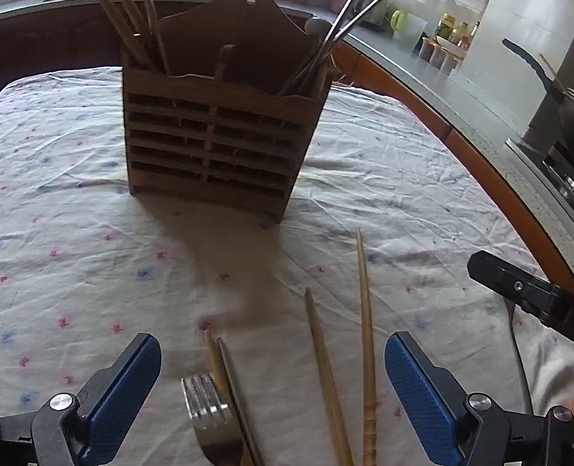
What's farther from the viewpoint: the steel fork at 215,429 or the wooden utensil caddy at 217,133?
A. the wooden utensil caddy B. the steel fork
A.
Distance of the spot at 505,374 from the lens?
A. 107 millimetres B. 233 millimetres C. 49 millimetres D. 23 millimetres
B.
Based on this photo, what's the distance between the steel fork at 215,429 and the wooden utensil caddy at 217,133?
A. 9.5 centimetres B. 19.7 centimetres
B.
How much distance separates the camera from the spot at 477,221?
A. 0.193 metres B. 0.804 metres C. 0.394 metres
C.
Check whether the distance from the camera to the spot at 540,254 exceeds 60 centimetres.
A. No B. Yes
A.
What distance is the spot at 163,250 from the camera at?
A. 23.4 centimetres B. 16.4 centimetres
A.
